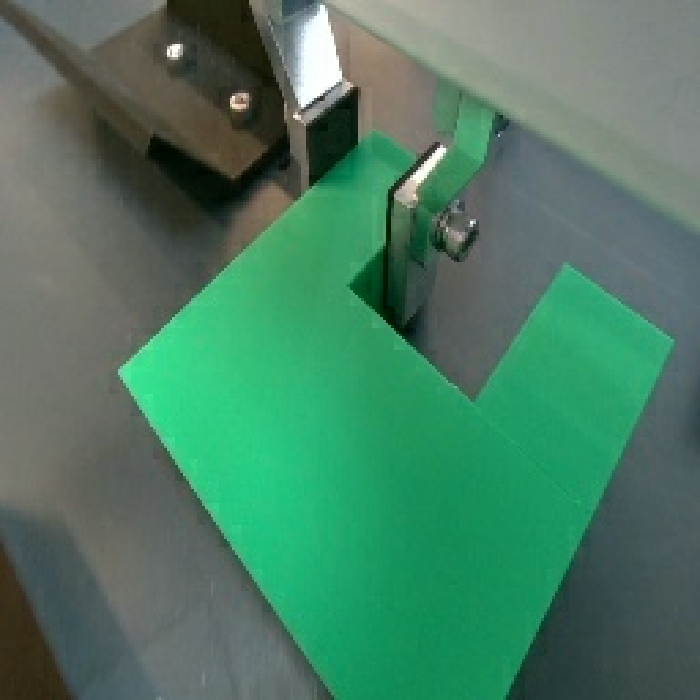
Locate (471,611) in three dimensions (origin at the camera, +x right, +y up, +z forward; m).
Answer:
(0.025, -0.039, 0.083)

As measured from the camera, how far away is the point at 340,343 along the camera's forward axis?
11.0 centimetres

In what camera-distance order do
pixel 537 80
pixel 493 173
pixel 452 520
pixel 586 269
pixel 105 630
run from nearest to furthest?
pixel 537 80, pixel 452 520, pixel 105 630, pixel 586 269, pixel 493 173

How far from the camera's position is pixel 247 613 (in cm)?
11.3

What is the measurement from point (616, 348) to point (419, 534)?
0.206ft

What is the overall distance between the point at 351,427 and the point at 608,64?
0.069 m

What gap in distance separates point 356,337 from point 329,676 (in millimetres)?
58

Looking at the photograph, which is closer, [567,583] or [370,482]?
[370,482]

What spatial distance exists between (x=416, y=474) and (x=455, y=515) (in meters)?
0.010

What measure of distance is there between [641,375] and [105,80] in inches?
8.00

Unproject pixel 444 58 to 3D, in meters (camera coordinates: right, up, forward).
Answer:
(0.018, 0.038, 0.073)

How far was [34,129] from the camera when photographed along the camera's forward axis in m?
0.205

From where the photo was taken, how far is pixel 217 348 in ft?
0.366

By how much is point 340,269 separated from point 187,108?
12.7 cm

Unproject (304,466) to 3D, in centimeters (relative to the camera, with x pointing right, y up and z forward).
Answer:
(-0.8, -2.0, 9.7)

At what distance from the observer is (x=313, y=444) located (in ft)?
0.324

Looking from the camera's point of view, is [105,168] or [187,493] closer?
[187,493]

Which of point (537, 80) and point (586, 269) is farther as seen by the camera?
point (586, 269)

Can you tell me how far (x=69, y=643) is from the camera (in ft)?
0.362

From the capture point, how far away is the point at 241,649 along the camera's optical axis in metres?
0.109

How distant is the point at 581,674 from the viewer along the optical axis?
4.14 inches

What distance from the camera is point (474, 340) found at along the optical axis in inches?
5.84

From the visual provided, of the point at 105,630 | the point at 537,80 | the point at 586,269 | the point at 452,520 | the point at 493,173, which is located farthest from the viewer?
the point at 493,173
